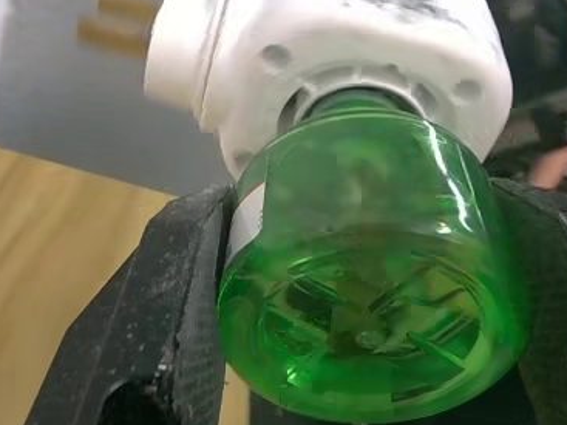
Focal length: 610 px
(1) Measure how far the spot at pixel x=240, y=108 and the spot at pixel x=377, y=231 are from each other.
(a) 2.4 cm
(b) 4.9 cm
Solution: b
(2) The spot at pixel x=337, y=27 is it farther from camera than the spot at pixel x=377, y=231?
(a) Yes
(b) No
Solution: a
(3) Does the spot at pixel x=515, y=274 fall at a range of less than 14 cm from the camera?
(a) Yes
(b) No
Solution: a
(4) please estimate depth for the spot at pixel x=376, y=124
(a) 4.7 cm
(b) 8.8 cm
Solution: b
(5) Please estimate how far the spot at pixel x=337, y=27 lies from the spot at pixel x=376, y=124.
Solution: 2.2 cm
